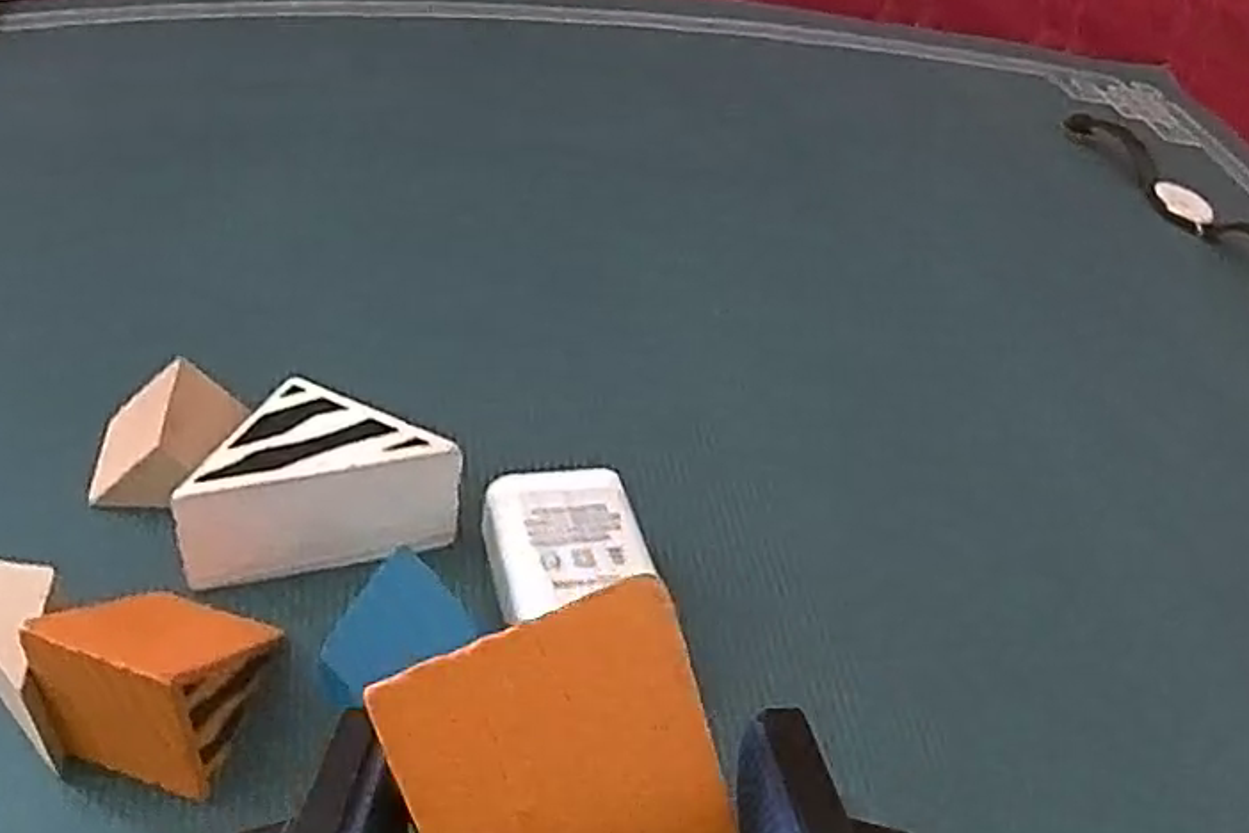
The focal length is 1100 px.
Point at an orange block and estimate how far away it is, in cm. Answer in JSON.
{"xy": [552, 755], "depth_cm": 10.0}
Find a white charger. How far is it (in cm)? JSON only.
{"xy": [561, 531], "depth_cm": 21.7}
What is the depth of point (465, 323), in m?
0.30
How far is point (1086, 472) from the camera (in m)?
0.29
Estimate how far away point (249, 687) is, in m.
0.20
